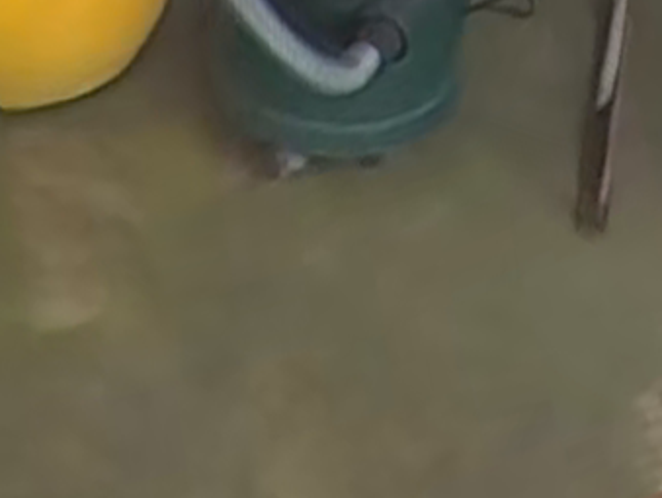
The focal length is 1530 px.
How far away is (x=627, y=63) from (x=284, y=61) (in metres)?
0.566

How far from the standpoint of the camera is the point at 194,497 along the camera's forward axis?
1708 millimetres

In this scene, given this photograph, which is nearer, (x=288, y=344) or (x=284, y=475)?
(x=284, y=475)

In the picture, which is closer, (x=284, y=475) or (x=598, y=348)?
(x=284, y=475)

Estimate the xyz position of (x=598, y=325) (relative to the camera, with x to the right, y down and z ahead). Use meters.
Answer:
(0.337, 0.095, 1.937)

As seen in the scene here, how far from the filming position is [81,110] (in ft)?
6.880

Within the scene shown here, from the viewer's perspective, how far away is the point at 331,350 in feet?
6.480

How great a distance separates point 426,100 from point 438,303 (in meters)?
0.275

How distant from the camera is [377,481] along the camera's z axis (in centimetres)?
173.3

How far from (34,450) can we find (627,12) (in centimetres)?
99.3

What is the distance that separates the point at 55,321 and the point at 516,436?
573mm

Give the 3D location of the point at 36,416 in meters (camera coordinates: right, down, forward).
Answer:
(-0.335, 0.190, 1.748)

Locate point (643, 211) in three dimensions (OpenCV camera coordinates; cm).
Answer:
(41.4, -4.9, 202.9)

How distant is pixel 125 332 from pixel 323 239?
0.953 feet

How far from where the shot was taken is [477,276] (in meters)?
2.102

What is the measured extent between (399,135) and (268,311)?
28.4 cm

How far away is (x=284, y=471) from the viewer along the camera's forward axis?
1727mm

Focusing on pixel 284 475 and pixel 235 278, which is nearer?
pixel 284 475

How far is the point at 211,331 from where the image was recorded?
189.6 centimetres

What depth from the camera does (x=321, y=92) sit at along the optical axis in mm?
1812

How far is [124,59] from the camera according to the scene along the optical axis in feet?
6.946
